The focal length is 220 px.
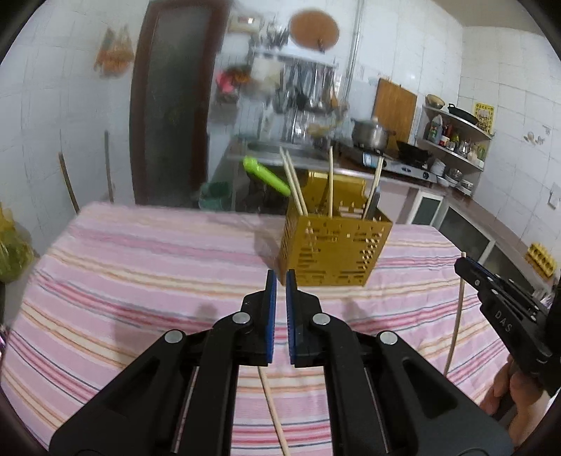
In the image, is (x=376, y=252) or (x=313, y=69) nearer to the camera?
(x=376, y=252)

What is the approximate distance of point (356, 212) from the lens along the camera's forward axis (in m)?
0.364

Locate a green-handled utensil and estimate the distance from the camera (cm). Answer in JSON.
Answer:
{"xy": [267, 175], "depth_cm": 28.8}

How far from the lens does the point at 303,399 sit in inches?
7.03

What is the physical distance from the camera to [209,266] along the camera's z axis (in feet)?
1.088

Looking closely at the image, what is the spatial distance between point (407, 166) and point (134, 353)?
151.0cm

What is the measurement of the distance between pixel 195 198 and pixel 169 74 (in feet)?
3.054

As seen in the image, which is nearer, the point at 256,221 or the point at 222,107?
the point at 256,221

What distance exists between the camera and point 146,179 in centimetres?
146.4

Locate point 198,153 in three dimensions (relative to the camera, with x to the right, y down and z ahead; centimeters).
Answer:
(-59.4, -51.0, 144.0)

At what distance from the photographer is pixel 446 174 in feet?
5.239

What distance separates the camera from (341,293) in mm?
331

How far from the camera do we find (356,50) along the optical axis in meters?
1.156

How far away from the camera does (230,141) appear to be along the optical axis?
56.08 inches

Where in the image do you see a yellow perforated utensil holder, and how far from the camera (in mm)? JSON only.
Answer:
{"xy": [333, 253], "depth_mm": 308}

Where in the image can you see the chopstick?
[458, 316]

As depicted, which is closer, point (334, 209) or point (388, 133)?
point (334, 209)

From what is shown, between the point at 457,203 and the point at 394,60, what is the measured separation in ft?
4.042

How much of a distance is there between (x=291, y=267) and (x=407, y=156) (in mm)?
1443

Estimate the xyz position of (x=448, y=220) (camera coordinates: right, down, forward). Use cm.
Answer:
(123.8, -2.1, 124.3)
